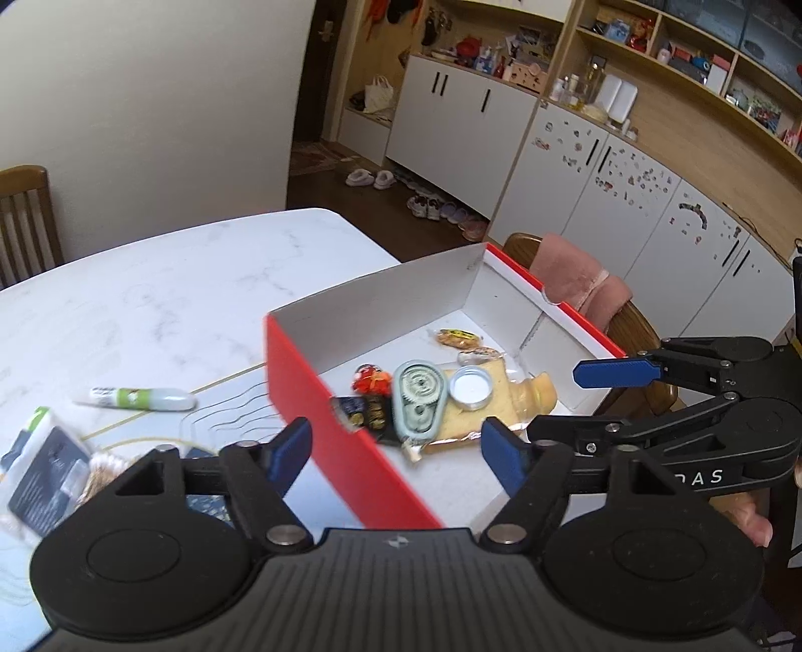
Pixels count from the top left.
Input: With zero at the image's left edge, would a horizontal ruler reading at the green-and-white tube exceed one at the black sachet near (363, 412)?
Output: No
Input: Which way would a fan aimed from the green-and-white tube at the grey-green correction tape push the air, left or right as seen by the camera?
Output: Right
